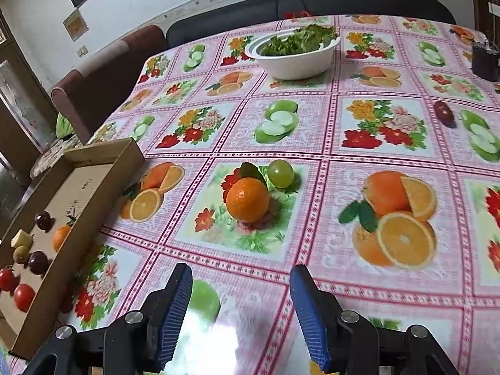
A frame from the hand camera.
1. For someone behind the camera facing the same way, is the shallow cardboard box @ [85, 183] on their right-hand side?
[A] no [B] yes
[A]
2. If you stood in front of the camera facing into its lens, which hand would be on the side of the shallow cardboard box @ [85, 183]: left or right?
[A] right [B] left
[A]
